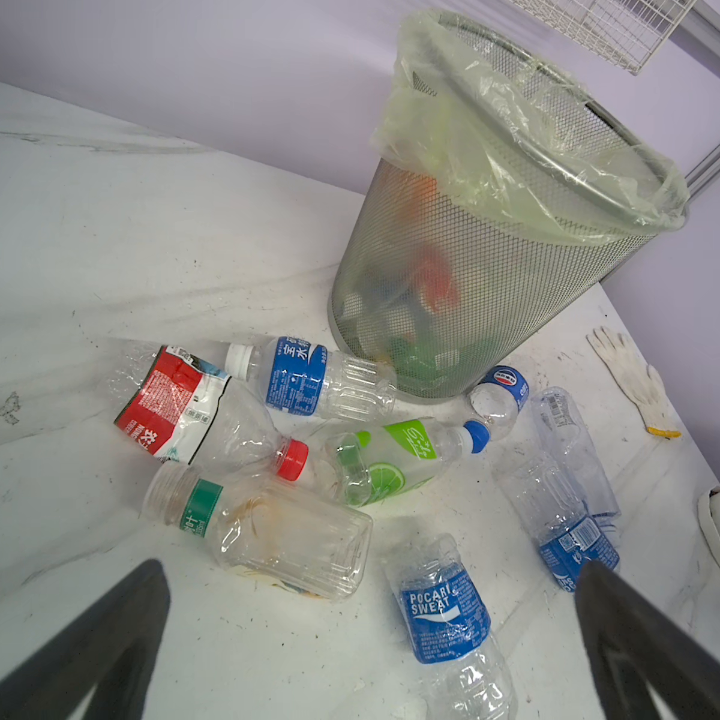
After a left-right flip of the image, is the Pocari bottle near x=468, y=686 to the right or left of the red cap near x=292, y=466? left
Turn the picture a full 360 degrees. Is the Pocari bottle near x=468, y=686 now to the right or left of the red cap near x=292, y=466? right
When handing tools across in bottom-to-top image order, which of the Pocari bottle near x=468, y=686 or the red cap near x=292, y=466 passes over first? the Pocari bottle
